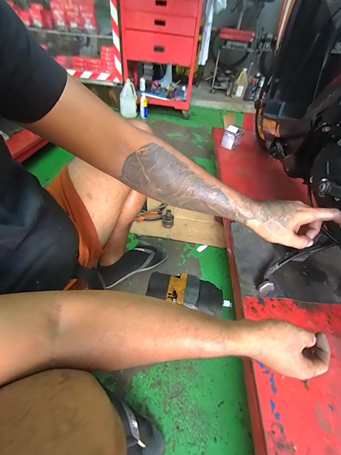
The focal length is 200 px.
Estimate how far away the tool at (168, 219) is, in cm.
87.0
